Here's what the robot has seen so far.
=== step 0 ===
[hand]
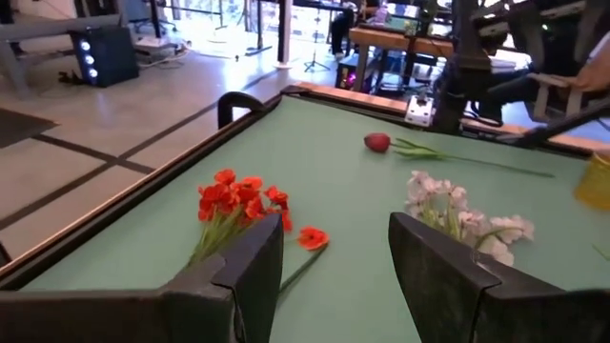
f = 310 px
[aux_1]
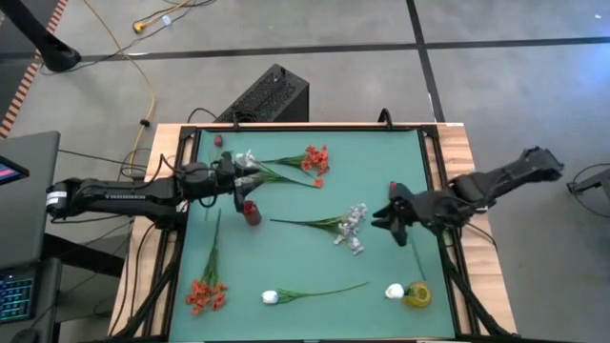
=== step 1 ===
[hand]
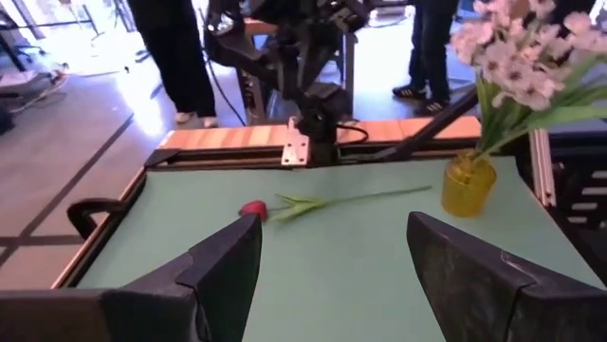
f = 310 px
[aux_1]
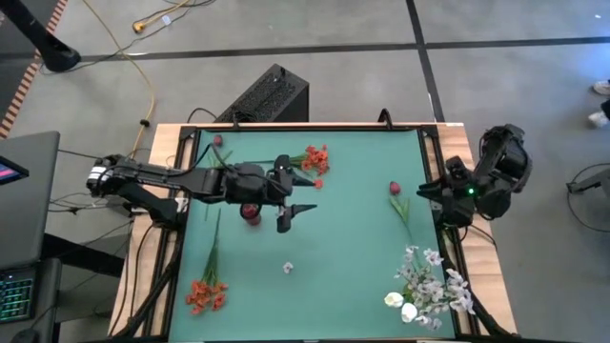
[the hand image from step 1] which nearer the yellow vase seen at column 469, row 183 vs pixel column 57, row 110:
The yellow vase seen at column 469, row 183.
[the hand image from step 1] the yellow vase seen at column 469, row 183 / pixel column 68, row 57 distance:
5.07 m.
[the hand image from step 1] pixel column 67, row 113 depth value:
2.90 m.
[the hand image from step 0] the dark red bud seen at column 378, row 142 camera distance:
0.55 m.
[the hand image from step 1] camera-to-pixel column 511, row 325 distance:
0.06 m.
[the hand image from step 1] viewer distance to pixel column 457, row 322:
0.08 m.
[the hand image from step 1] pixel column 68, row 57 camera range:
3.95 m.
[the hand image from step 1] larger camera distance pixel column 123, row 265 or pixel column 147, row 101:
Pixel column 147, row 101.
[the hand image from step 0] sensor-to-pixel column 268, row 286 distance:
0.08 m.
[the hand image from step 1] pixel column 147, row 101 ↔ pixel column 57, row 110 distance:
0.88 m.
